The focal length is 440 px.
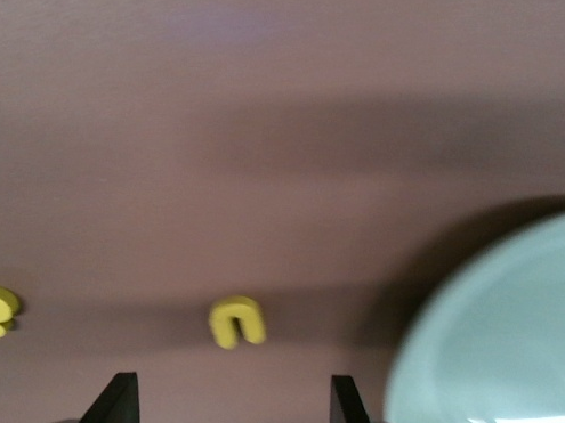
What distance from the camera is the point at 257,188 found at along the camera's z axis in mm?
197

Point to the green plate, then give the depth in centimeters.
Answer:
(515, 357), 22.8 centimeters

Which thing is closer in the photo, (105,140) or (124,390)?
(124,390)

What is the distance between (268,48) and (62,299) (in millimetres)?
154

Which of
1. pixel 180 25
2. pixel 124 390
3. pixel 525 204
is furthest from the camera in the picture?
pixel 525 204

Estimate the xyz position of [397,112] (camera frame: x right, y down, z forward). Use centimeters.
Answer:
(4.8, -4.1, 18.8)

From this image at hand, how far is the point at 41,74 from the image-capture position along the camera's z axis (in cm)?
17.9

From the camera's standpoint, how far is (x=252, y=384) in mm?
232

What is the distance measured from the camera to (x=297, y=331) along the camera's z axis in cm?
22.2

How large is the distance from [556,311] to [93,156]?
0.760 feet

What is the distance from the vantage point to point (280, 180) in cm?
19.6

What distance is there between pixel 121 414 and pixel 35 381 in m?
0.129

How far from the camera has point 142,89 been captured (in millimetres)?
182

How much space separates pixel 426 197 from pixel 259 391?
133 mm

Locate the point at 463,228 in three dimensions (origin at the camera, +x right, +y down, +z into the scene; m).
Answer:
(0.083, 0.008, 0.206)

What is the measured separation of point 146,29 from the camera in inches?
6.87

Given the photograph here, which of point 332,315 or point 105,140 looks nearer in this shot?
point 105,140

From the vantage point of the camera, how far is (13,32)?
0.568 ft
